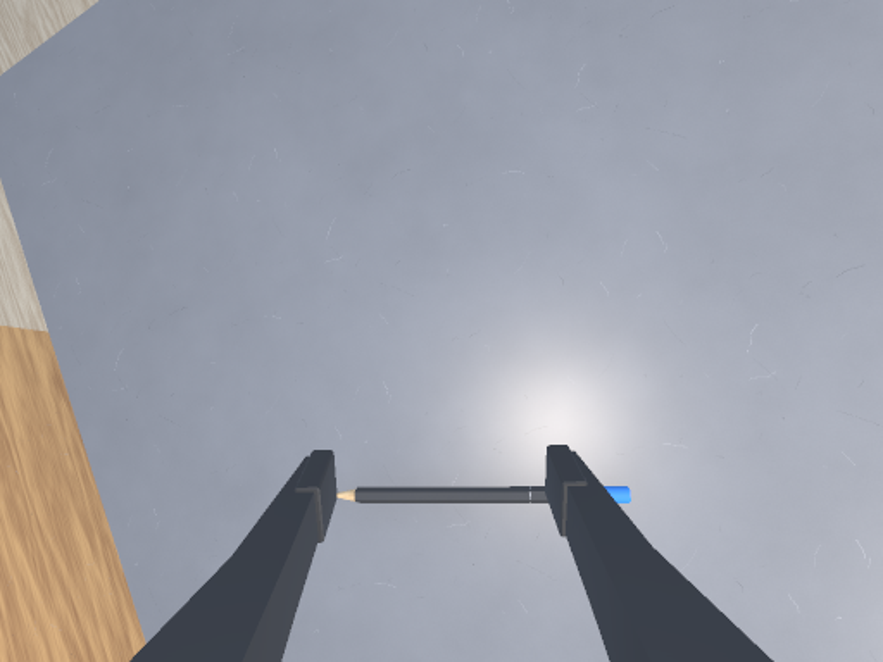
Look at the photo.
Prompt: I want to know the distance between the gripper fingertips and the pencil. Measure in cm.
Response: 10.1 centimeters

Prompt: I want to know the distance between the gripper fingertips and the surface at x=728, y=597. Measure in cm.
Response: 15.9 centimeters

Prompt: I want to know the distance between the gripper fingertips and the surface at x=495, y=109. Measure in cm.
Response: 20.8 centimeters

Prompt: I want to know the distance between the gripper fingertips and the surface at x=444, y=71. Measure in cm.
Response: 23.3 centimeters

